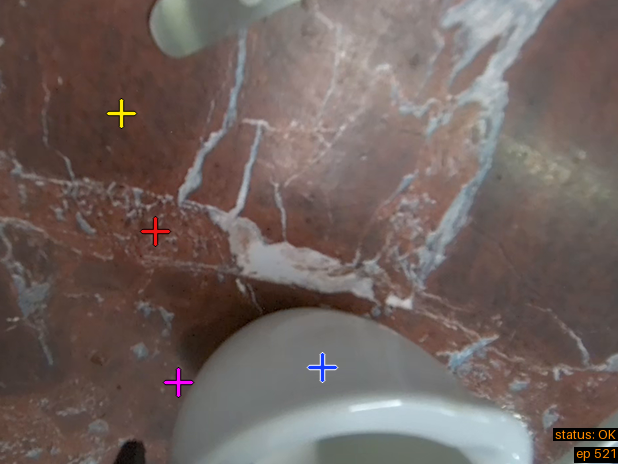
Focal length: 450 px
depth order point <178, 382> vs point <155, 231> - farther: Point <178, 382>
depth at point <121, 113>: 3.0 inches
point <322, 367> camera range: 3.2 inches
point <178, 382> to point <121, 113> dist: 2.7 inches
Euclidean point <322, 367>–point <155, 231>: 1.6 inches
